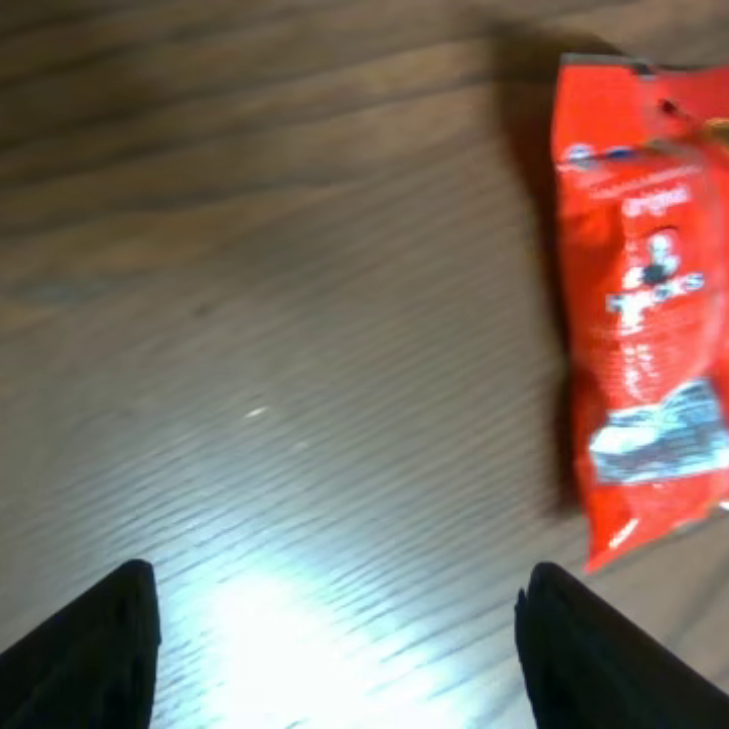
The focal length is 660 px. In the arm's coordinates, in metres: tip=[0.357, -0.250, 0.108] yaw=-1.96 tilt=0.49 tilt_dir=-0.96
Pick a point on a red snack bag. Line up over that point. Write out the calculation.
Red snack bag: at (691, 250)
Going straight down, the gripper lands at: (228, 455)
Gap right in the picture ~ 0.129 m
Gap up in the picture ~ 0.064 m
Picture right, in the arm's axes = (cos(yaw), sin(yaw)) = (cos(-1.96), sin(-1.96)) = (-0.379, -0.925)
Picture up, in the arm's axes = (-sin(yaw), cos(yaw)) = (0.925, -0.379)
Move = gap right * picture right + gap up * picture up = 0.129 * (-0.379, -0.925) + 0.064 * (0.925, -0.379) = (0.010, -0.144) m
New position = tip + move = (0.357, -0.250) + (0.010, -0.144) = (0.367, -0.394) m
Length of the move = sqrt(0.010**2 + (-0.144)**2) = 0.144 m
Lined up to begin with (within 0.02 m)? 0.144 >= 0.02, so no
